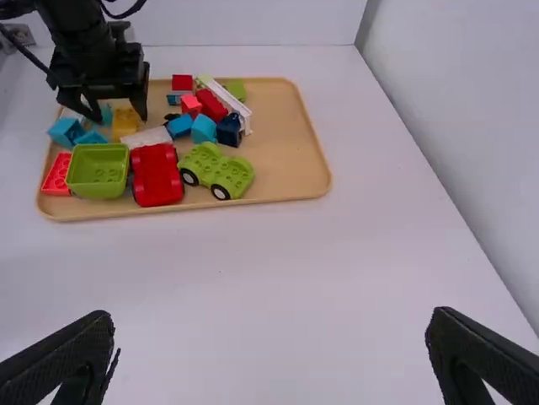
To center the gripper on the green car located at [227, 176], go left or right?
[a] left
[b] right
[a] left
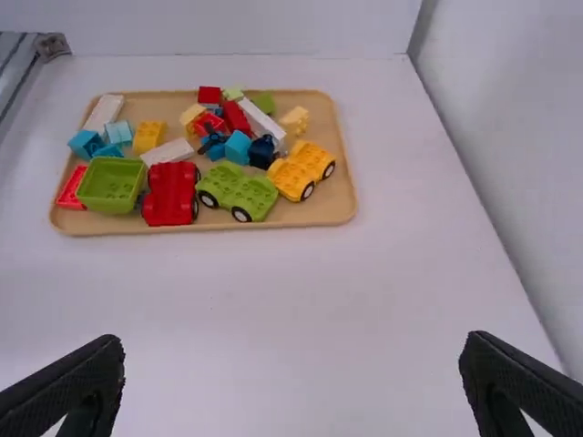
To center the gripper on the green car located at [225, 187], go left or right?
[a] left
[b] right
[a] left
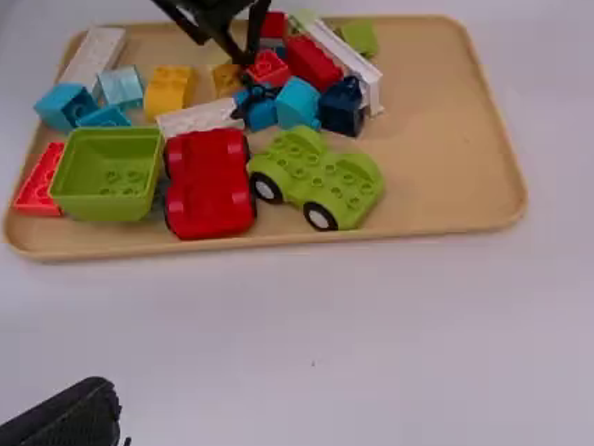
To center the gripper on the yellow plastic block located at [171, 85], go left or right?
[a] left
[b] right
[a] left
